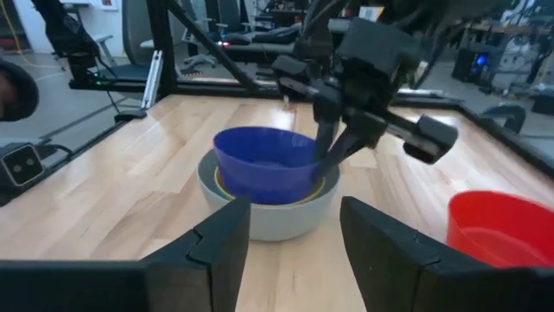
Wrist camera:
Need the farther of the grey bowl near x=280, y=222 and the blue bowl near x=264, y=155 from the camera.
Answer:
blue bowl
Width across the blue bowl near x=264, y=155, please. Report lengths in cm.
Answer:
9.5
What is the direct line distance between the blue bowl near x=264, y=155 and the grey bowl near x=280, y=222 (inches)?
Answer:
4.3
